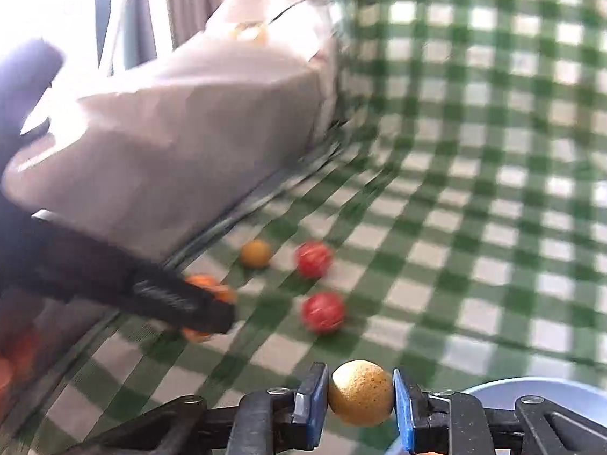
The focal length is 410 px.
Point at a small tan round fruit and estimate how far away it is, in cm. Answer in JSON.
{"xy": [361, 398], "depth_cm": 11.9}
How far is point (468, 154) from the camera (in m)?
0.50
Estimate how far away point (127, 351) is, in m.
0.27
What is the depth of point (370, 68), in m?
0.54
